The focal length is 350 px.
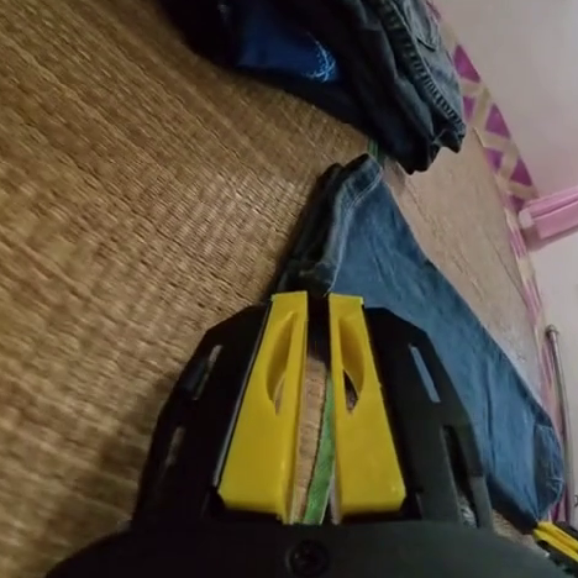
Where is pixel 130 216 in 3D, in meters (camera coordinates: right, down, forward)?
(-0.072, -0.032, 0.146)

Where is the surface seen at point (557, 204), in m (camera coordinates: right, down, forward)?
(1.607, -0.522, 1.666)

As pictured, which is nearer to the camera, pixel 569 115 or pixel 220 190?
pixel 220 190

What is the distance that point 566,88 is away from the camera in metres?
1.33

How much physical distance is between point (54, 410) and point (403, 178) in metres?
0.45

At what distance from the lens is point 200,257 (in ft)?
0.55

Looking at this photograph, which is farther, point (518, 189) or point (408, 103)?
point (518, 189)

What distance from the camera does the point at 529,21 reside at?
1172 millimetres

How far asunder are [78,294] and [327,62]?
0.25 metres

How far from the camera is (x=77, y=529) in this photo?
0.300ft

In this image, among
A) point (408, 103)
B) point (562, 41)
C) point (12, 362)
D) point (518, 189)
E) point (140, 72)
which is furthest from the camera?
point (518, 189)

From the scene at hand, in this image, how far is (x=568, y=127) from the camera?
148.3cm

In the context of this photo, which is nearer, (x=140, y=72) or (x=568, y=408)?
(x=140, y=72)

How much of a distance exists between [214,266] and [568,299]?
81.57 inches

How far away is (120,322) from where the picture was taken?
0.13 meters

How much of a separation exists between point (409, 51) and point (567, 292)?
1.97m

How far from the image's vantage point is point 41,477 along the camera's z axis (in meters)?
0.09

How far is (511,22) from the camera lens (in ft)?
4.00

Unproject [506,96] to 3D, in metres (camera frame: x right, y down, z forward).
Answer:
(1.202, -1.095, 1.536)

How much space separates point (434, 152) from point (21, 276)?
437 millimetres

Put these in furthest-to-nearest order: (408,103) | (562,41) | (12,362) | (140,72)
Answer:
(562,41), (408,103), (140,72), (12,362)

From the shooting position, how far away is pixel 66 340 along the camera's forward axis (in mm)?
113

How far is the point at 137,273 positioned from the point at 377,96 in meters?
0.27
